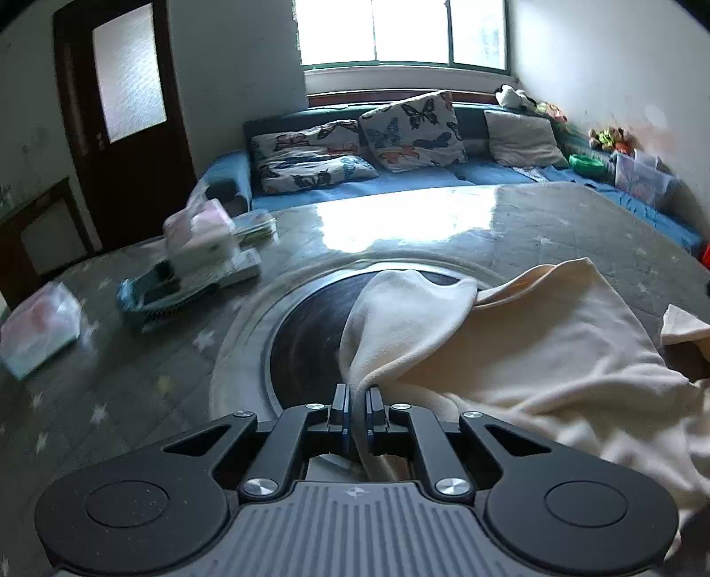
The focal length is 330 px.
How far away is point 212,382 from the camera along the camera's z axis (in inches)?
9.80

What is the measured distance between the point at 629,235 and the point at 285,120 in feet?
5.90

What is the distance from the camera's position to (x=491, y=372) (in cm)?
23.1

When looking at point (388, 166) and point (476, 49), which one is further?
point (476, 49)

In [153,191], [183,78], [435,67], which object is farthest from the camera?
[435,67]

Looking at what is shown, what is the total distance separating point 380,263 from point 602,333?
249 millimetres

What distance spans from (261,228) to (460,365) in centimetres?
33.4

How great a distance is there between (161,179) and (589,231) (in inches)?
92.54

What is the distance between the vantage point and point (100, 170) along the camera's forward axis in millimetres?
1637

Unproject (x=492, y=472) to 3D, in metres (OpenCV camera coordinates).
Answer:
(0.032, 0.038, 0.067)

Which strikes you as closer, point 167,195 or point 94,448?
point 94,448

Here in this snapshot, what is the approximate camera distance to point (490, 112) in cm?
181.0

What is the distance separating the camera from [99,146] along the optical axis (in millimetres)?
1559

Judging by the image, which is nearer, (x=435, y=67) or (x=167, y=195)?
(x=167, y=195)

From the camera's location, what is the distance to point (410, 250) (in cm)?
38.7

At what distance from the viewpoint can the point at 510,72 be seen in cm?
236.1

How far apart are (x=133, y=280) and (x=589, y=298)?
1.650 ft

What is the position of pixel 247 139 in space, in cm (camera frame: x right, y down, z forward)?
(-63.8, -100.7, 165.0)

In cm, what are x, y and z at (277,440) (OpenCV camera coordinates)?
(-2.1, 3.3, 7.8)

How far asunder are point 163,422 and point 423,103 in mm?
2058

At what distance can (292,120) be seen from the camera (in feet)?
5.39

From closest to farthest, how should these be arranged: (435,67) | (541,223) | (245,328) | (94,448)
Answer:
(94,448) → (245,328) → (541,223) → (435,67)

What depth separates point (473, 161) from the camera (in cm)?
186.4
